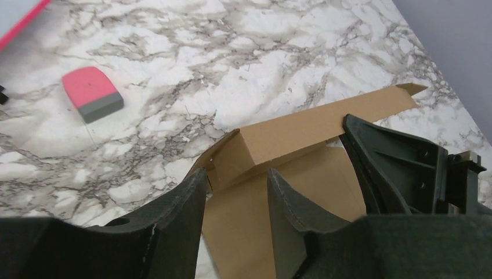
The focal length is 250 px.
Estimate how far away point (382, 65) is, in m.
0.517
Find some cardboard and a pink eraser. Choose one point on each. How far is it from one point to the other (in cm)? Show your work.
Cardboard: pixel (281, 143), depth ≈ 18.8 cm
Pink eraser: pixel (94, 96), depth ≈ 25.6 cm
Offset across the image ≈ 18.9 cm
Depth offset = 25.6 - 18.8 = 6.8 cm
Straight-line distance = √(offset across the image² + depth offset²) = √(18.9² + 6.8²) = 20.1 cm
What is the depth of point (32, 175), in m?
0.232
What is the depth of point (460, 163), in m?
0.194
